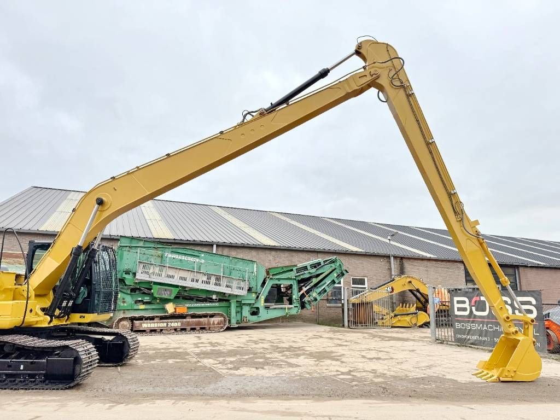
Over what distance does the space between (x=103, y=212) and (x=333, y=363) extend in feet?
17.8

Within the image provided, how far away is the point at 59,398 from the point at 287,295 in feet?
38.1

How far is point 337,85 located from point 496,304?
4787 mm

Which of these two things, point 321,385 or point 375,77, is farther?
point 375,77

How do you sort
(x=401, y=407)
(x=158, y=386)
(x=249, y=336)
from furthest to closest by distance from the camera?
(x=249, y=336)
(x=158, y=386)
(x=401, y=407)

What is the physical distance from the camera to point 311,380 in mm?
6684

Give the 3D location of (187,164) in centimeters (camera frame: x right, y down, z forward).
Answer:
(-162, -79, 697)

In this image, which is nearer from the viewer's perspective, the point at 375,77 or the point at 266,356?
the point at 375,77

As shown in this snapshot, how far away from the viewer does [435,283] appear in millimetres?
23578

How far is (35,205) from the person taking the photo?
19.0 m

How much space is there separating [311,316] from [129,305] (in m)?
9.24

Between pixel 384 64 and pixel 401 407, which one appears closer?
pixel 401 407

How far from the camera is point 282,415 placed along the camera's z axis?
470cm

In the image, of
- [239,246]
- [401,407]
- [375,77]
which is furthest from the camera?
[239,246]

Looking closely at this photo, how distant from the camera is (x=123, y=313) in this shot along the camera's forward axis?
530 inches

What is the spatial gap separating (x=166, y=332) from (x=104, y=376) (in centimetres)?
731

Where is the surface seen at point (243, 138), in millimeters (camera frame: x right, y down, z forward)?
(-651, -1287, 7109)

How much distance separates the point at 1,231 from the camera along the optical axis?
1520 cm

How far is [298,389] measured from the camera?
237 inches

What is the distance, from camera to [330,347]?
10.8m

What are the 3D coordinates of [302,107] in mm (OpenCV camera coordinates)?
(403, -1866, 7227)

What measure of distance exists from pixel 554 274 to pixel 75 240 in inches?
1199

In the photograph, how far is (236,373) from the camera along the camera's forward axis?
7219 millimetres
